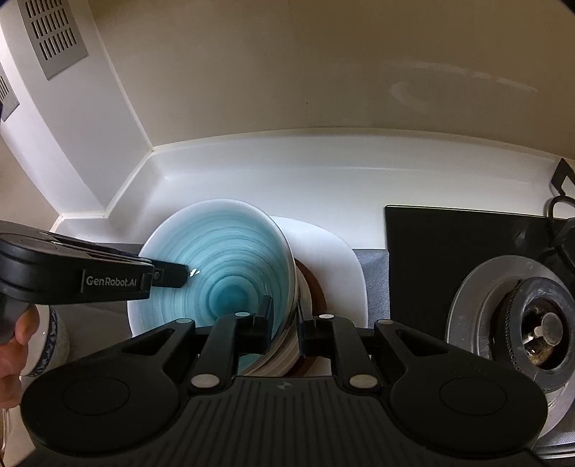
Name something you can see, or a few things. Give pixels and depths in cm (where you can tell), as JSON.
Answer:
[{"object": "black stove", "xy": [467, 252], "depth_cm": 25.1}, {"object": "small blue-patterned cup", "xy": [54, 341]}]

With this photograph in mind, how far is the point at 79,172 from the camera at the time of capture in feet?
0.899

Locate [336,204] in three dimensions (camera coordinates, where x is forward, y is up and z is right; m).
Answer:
(0.332, 0.046, 0.064)

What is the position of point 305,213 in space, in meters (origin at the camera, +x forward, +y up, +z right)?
(0.332, 0.034, 0.026)

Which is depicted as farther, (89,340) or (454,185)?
(454,185)

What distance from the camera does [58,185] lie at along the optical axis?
29.4cm

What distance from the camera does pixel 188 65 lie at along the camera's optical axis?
0.939 feet

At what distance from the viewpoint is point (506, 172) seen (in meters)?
0.297

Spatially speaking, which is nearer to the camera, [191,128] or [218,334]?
[218,334]

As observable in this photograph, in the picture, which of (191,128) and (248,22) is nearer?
(248,22)

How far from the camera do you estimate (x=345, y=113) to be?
0.319 meters

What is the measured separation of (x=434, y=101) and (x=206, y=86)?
30.5 cm

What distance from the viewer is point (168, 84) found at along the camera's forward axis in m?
0.313

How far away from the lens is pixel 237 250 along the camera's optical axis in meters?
0.174

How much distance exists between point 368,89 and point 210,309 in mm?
302

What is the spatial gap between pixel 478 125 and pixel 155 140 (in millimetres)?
509

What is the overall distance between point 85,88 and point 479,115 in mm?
544

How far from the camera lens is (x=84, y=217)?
33.9 cm
